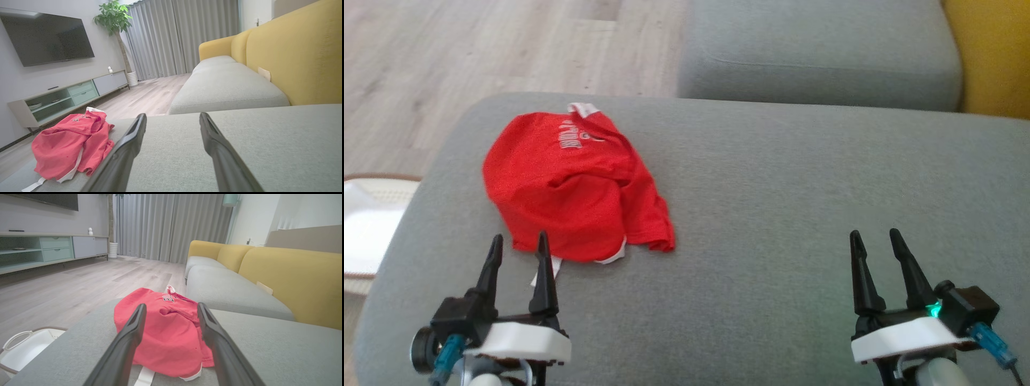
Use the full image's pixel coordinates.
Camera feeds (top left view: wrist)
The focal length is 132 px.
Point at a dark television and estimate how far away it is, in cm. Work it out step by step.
Position in the image: (48, 37)
Edge pixels: (43, 13), (50, 62)
Span in the image = sqrt((50 - 43)**2 + (62 - 13)**2) = 49 px
Real span ~ 74.2 cm
Depth = focal length * real span / span in the image = 132 * 74.2 / 49 = 199.9 cm
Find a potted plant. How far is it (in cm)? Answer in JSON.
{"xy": [115, 16], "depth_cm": 290.3}
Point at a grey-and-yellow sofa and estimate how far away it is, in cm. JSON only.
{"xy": [227, 85], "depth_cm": 71.0}
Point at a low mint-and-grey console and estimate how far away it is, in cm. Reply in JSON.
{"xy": [67, 99], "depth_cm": 190.5}
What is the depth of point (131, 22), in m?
3.642
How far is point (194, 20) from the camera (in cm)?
323.1
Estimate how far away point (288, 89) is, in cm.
58.0
